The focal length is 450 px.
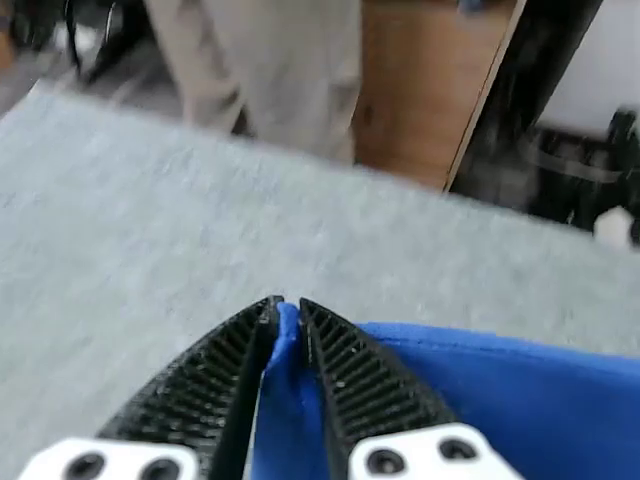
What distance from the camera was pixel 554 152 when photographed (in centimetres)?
121.4

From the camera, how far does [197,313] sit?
1.180ft

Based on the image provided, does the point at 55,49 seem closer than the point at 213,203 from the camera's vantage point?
No

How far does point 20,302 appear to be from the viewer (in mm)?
366

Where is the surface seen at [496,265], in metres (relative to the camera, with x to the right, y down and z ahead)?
(0.156, 0.026, 0.379)

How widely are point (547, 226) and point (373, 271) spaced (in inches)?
6.35

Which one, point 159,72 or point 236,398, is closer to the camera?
point 236,398

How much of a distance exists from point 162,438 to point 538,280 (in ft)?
1.171

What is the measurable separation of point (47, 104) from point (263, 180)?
31.0 cm

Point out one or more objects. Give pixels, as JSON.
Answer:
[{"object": "blue shirt", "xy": [481, 399]}]

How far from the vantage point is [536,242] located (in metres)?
0.391

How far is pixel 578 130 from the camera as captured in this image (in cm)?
115.7

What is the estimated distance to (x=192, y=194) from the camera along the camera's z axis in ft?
1.465

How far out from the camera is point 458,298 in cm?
36.1

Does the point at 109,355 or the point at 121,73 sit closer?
the point at 109,355

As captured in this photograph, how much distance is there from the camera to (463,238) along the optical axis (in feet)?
1.308

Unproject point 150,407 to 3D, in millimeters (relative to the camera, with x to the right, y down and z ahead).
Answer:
(-30, 32, 85)

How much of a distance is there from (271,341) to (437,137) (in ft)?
2.718
